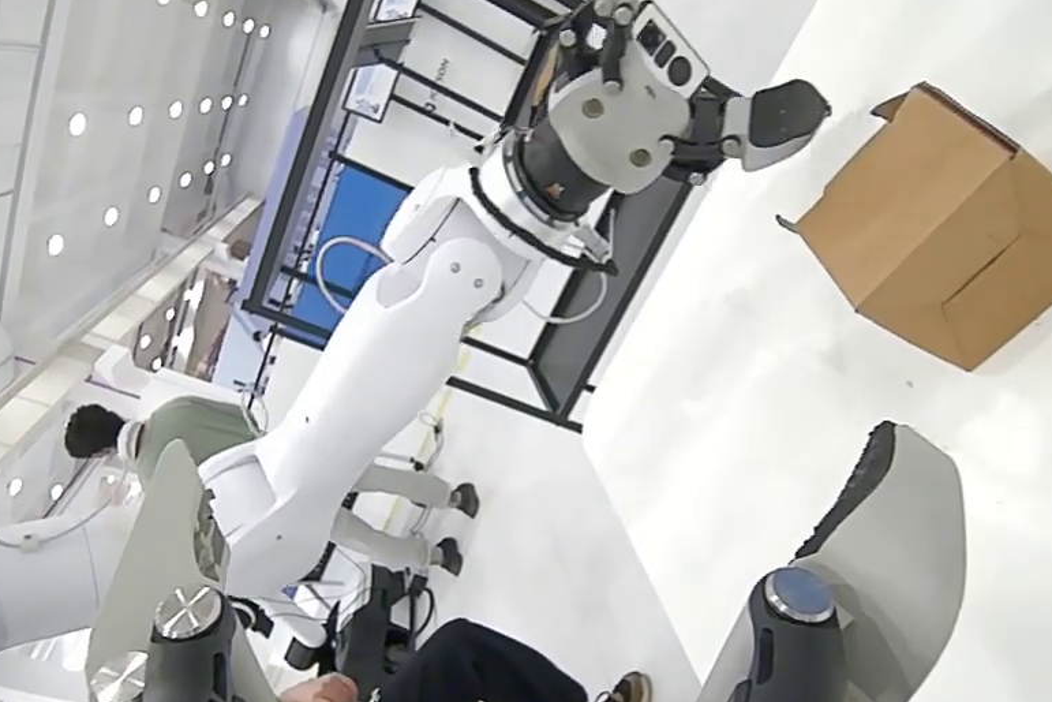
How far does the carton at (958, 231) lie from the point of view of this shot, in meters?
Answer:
about 0.268 m
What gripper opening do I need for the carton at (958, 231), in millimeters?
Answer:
about 116 mm
